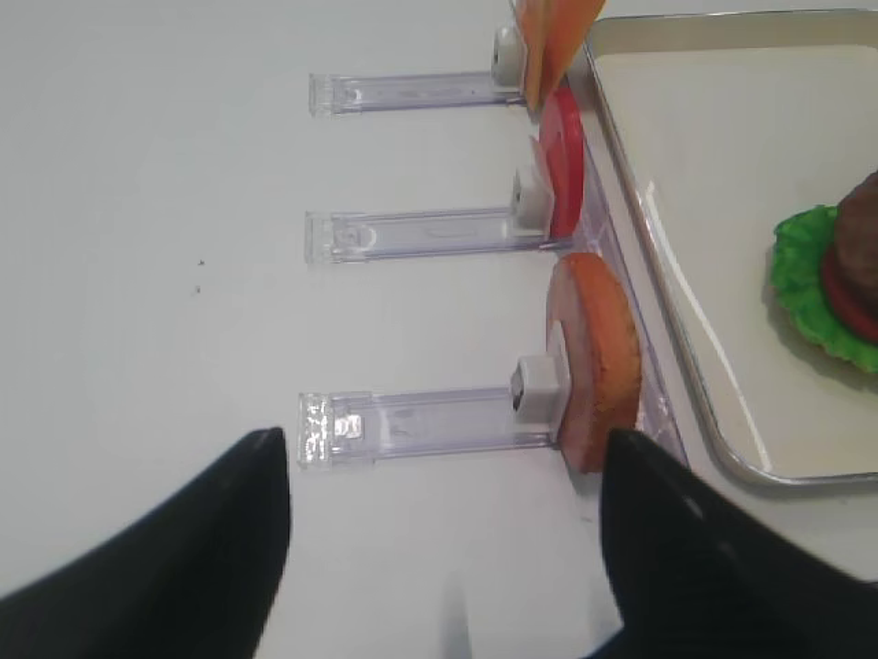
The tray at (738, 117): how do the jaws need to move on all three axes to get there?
20.1 centimeters right, 1.8 centimeters up, 35.9 centimeters forward
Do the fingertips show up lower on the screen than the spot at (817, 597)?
no
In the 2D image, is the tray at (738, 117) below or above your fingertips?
above
